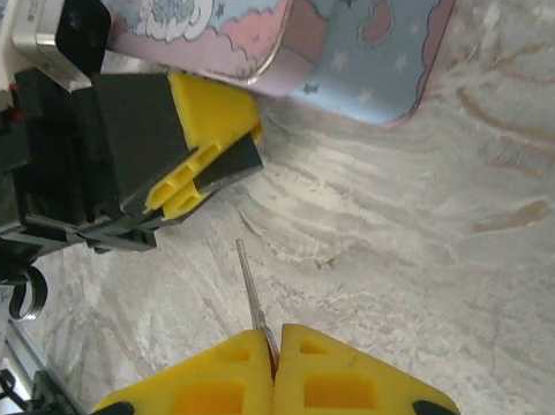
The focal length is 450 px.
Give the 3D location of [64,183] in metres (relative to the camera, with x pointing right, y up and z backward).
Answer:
(-0.086, 0.010, -0.179)

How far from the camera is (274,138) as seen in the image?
238mm

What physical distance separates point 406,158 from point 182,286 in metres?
0.176

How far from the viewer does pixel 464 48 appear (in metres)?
0.161

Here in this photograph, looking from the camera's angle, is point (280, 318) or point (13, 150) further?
point (280, 318)

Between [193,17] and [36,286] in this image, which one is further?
[36,286]

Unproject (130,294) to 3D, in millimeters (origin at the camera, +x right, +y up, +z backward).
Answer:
(-113, -67, -350)

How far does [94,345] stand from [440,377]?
1.080 ft

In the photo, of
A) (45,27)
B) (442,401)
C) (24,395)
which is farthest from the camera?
(24,395)

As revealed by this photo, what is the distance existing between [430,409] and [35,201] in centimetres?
15.3

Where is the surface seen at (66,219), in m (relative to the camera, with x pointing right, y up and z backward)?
(-0.085, -0.005, -0.179)

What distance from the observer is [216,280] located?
26.4 cm

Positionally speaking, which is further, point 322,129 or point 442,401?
point 322,129

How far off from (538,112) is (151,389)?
0.136 m

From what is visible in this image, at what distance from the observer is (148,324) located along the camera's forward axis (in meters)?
0.322

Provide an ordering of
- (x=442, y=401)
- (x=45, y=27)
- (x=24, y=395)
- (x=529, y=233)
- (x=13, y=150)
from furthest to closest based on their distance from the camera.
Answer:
1. (x=24, y=395)
2. (x=45, y=27)
3. (x=13, y=150)
4. (x=529, y=233)
5. (x=442, y=401)

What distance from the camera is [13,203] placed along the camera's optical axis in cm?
15.6

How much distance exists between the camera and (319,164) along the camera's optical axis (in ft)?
0.693

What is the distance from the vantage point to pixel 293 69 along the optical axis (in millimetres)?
131

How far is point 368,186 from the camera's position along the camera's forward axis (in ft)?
0.615

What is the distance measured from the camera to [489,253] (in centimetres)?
14.8

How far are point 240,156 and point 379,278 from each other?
0.078 m

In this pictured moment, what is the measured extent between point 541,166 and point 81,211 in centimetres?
16.6
